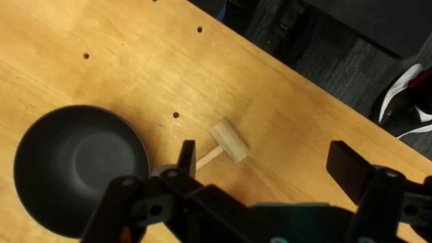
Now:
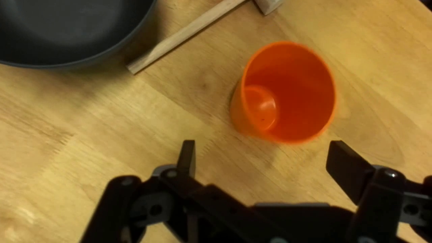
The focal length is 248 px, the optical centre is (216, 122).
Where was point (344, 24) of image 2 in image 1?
[305, 159]
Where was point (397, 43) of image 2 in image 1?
hidden
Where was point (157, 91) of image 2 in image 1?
hidden
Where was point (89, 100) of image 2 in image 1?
hidden
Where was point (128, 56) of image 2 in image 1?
hidden
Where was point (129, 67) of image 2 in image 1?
hidden
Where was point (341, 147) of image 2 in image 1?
on the gripper
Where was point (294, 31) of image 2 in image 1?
[260, 168]
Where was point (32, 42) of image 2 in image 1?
[85, 194]
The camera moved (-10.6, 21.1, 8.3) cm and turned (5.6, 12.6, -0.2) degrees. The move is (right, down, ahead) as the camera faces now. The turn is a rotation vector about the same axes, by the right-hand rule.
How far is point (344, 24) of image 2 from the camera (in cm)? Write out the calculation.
In image 1: (305, 159)
Lens distortion: small
Without the rotation = (305, 159) rotated by (-5.6, -12.6, 0.2) degrees = (248, 182)
Disparity in y = 182 − 24 = 158 px
Pixels from centre = 182 − 122 = 60 px
Depth = (focal length × move down − pixels from centre × move ahead) / disparity = (248 × 21.1 − 60 × 8.3) / 158 = (5232.8 − 498) / 158 = 4734.8 / 158 = 30.0 cm
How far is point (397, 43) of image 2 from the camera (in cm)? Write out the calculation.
In image 1: hidden, so can't triangulate
Depth ≈ 31.5 cm
